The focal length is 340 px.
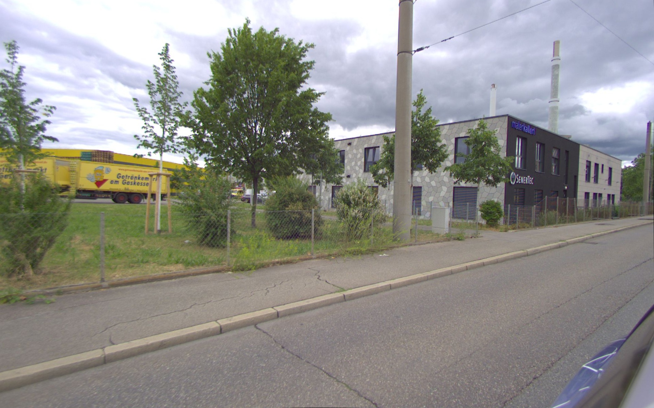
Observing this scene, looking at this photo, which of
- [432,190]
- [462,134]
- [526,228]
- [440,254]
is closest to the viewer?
[440,254]

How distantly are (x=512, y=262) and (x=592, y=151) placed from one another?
129ft

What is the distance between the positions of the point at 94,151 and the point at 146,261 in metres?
55.8

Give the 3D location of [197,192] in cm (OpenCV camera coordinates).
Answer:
(-328, -18, 886)

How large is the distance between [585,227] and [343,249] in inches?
704

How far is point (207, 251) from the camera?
816cm

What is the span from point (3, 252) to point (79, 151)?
5788 centimetres

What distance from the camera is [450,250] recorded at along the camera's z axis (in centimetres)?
918

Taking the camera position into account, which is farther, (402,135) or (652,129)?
(652,129)

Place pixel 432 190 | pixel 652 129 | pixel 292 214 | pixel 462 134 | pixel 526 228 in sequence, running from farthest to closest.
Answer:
1. pixel 652 129
2. pixel 432 190
3. pixel 462 134
4. pixel 526 228
5. pixel 292 214

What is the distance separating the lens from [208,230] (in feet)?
27.7

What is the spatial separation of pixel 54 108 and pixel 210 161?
5408mm

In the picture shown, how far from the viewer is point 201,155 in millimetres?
14412

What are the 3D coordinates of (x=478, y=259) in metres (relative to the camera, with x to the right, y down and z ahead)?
(3.68, 1.36, 7.97)

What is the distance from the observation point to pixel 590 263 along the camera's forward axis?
8.31 metres

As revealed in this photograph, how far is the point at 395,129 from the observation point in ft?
36.5

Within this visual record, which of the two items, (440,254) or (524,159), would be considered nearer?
(440,254)

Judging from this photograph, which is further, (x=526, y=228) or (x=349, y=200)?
(x=526, y=228)

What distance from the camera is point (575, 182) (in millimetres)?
34100

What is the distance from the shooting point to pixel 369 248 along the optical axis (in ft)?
26.5

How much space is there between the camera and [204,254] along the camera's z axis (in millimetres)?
7307

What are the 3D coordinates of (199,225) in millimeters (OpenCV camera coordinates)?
(-3093, 626, 8477)

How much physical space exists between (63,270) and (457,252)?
876cm
